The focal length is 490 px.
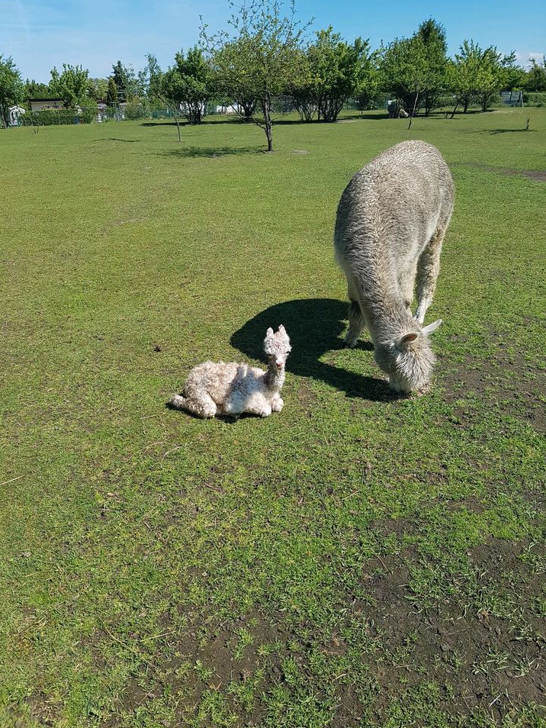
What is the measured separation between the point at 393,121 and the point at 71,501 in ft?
190

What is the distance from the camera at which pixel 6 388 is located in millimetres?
6249

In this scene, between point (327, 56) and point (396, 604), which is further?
point (327, 56)

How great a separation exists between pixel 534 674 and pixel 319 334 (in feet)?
16.5

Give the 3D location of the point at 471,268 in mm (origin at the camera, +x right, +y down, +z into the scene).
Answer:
(4032, -1941, 9925)

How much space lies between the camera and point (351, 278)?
606cm

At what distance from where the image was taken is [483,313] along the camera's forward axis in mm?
7938

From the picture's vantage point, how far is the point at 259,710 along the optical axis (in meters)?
2.96

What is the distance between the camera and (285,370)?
20.9ft

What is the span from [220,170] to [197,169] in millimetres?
1217

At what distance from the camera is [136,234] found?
12622 millimetres

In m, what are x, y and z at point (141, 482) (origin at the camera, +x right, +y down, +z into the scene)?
(-1.25, 1.13, 4.66)

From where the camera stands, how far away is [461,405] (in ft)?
18.6

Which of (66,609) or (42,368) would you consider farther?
(42,368)

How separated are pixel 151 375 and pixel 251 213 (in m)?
9.33

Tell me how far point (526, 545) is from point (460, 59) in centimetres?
7503

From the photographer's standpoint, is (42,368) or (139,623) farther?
(42,368)

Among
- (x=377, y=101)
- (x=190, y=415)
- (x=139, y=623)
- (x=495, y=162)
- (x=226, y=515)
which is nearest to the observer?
(x=139, y=623)

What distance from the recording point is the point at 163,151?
2961 centimetres

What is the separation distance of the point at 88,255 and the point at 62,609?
30.2 feet

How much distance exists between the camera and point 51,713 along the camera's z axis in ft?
9.72

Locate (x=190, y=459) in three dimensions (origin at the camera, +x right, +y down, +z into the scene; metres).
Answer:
(-0.83, 0.95, 4.89)

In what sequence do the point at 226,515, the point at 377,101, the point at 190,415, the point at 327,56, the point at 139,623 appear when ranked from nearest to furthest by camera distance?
the point at 139,623 → the point at 226,515 → the point at 190,415 → the point at 327,56 → the point at 377,101
